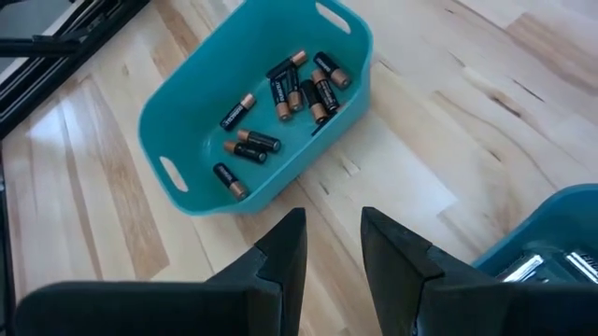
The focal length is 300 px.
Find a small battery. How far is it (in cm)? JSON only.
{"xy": [246, 104], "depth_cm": 33.0}
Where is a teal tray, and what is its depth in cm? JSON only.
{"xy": [271, 29], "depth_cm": 30.6}
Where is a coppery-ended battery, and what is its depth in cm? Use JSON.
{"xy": [324, 62], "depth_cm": 30.7}
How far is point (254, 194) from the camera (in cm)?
24.8
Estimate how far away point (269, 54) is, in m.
0.324
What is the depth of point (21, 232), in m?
0.434
